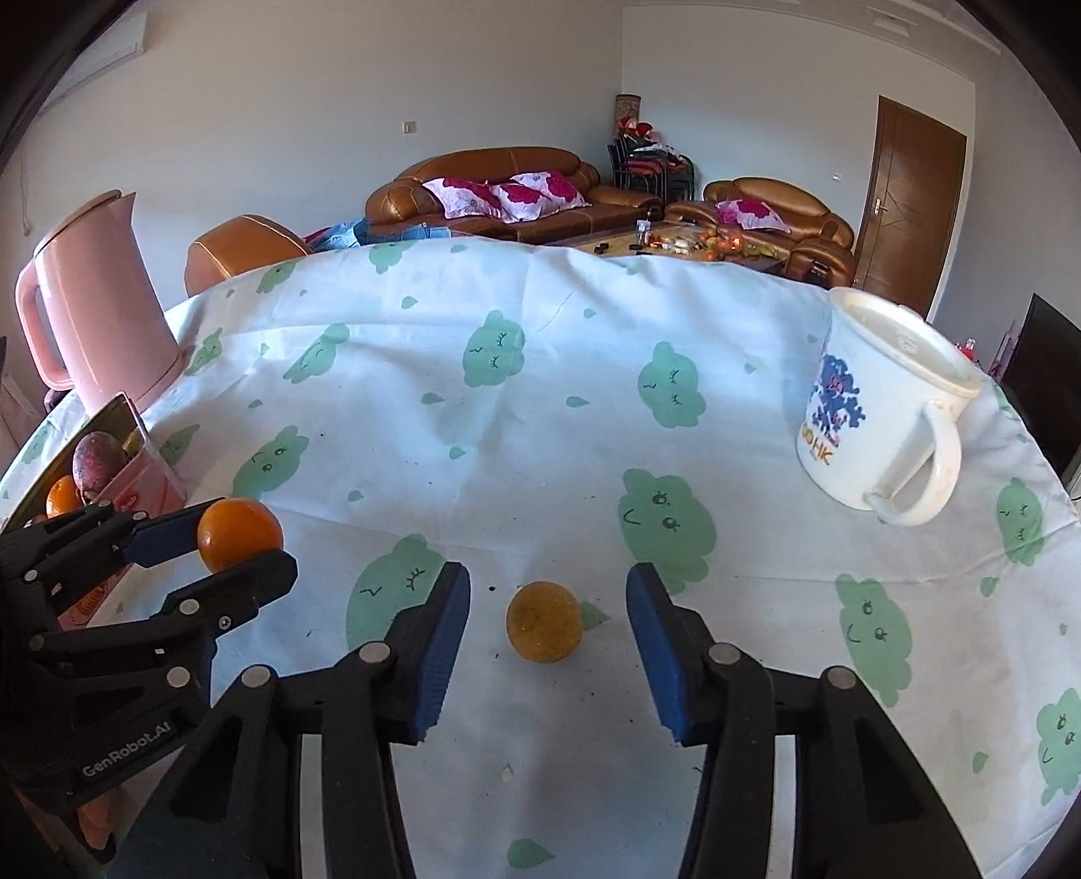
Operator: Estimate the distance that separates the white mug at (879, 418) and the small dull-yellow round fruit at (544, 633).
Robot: Roughly 172 mm.
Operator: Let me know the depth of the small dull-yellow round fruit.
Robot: About 125 mm.
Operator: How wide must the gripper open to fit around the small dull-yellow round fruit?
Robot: That'd be about 26 mm.
